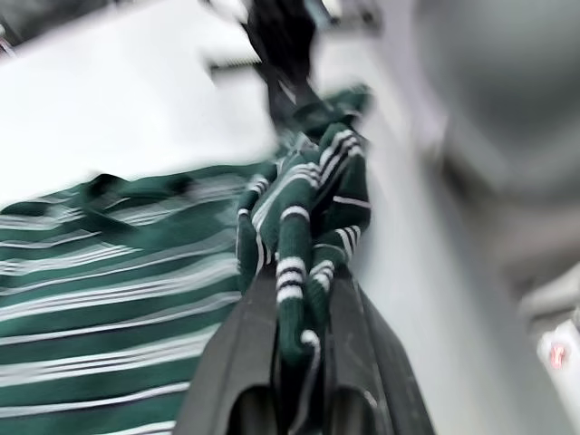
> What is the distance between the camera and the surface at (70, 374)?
It's roughly 169 millimetres from the lens.
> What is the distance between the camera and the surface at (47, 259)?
It's roughly 220 millimetres from the lens.
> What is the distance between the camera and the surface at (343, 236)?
It's roughly 90 millimetres from the lens.
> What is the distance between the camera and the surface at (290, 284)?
It's roughly 67 millimetres from the lens.
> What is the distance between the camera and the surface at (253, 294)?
It's roughly 67 millimetres from the lens.
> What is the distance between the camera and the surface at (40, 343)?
It's roughly 178 millimetres from the lens.
